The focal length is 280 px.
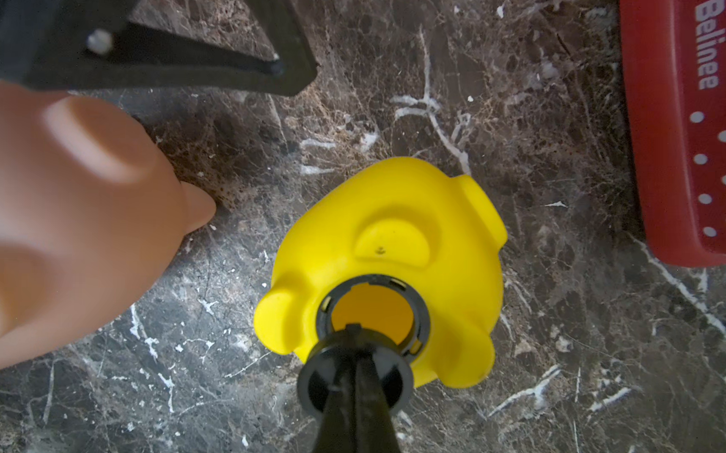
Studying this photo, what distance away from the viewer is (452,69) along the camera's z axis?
7.66 inches

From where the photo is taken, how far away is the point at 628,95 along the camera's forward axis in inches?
7.73

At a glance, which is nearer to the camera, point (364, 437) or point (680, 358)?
point (364, 437)

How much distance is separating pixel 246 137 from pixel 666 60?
0.872 ft

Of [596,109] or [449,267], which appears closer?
[449,267]

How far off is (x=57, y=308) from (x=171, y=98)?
0.13m

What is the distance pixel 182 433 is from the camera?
21.6 cm

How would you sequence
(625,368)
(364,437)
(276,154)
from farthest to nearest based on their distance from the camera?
1. (625,368)
2. (276,154)
3. (364,437)

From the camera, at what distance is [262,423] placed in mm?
223

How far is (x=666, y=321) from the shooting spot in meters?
0.25

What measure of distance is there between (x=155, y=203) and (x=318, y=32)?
0.450ft

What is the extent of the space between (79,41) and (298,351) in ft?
0.37

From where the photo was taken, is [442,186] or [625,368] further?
[625,368]

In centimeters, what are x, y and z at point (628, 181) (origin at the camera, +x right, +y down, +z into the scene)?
(20.7, -3.3, 22.6)

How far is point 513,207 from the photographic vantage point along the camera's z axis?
0.22m

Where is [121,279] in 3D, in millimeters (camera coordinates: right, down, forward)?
(-101, 21, 116)

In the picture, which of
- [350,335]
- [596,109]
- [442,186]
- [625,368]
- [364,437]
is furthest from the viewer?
[625,368]

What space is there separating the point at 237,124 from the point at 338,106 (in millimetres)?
68

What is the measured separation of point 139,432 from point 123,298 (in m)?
0.15

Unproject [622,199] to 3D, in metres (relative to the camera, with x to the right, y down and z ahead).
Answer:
(0.203, -0.021, 0.228)

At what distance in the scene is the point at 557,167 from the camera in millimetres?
217

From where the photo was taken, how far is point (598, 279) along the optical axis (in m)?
0.24

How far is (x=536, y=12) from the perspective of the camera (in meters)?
0.20
